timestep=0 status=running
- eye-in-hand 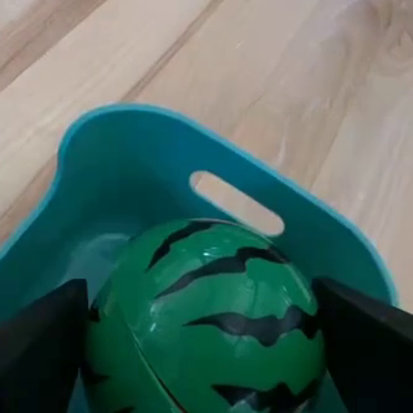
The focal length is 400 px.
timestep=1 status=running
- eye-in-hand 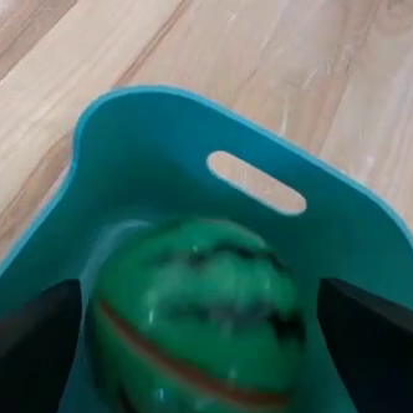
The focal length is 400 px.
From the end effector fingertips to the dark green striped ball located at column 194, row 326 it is 1.5 centimeters.
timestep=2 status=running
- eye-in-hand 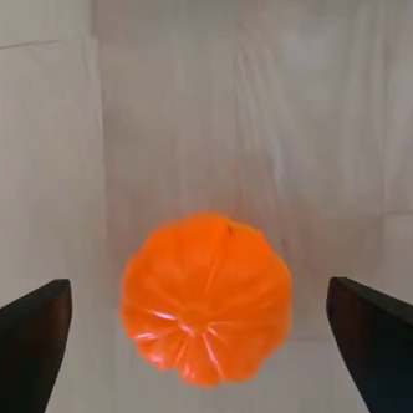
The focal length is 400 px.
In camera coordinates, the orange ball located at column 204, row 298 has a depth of 10.8 centimeters.
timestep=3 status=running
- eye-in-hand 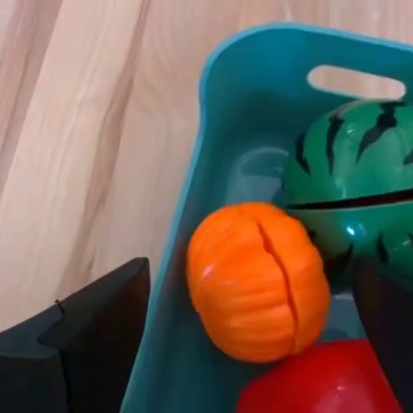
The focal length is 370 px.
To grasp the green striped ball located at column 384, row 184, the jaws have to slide right.
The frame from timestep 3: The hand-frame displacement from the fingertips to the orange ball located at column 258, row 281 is 0.2 centimeters to the right, 0.0 centimeters down and 0.6 centimeters back.
